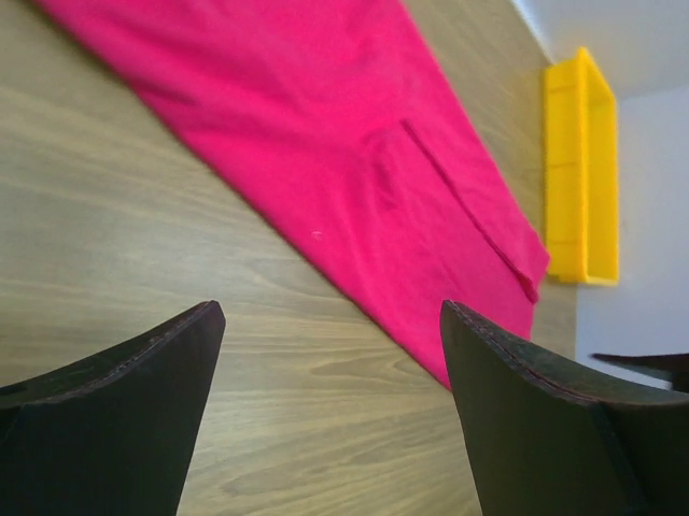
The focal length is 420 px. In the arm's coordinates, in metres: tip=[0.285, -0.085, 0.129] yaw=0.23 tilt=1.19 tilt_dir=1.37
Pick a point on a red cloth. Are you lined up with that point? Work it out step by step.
Red cloth: pixel (319, 104)
Spot straight below the gripper: (179, 310)
Offset right in the image ≈ 0.090 m
Offset up in the image ≈ 0.146 m
Image right, in the arm's axes = (cos(yaw), sin(yaw)) = (cos(0.23), sin(0.23)) = (0.974, 0.228)
Image up, in the arm's axes = (-sin(yaw), cos(yaw)) = (-0.228, 0.974)
Move = offset right × image right + offset up × image up = 0.090 × (0.974, 0.228) + 0.146 × (-0.228, 0.974) = (0.054, 0.163) m
New position = tip + move = (0.285, -0.085) + (0.054, 0.163) = (0.339, 0.078) m
Length of the move = √(0.054² + 0.163²) = 0.172 m
Lined up (within 0.02 m)? 0.172 ≥ 0.02, so no
